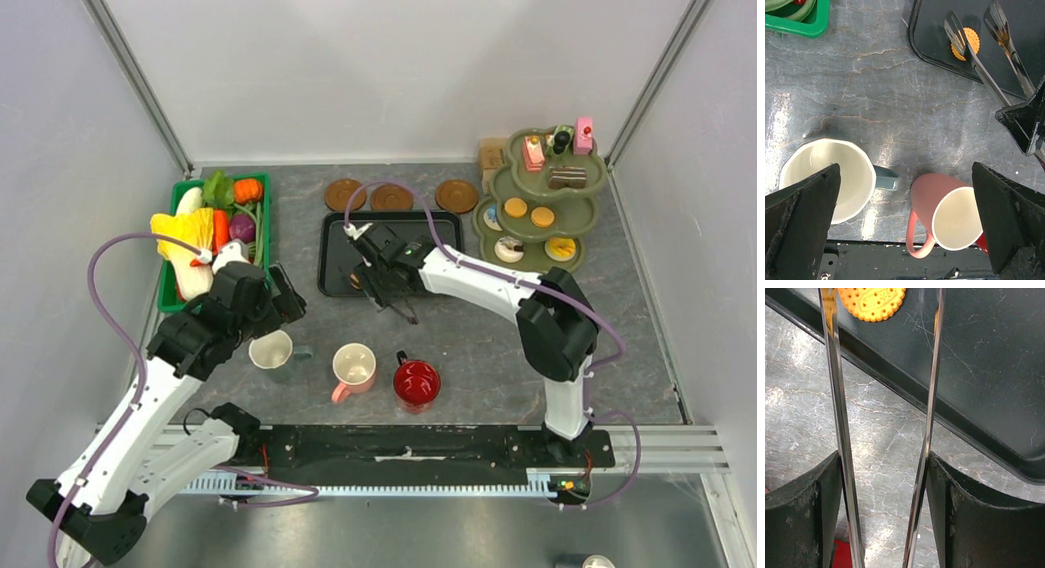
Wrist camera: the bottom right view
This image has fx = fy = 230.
(1) From where this photo was taken, how far away is the orange biscuit at (871, 301)?
Solution: Roughly 16.8 cm
(2) Which has more distance from the camera: the tray at (992, 375) or point (883, 546)?
Solution: Point (883, 546)
(3) Point (995, 420) — depth?
Solution: Roughly 22.3 cm
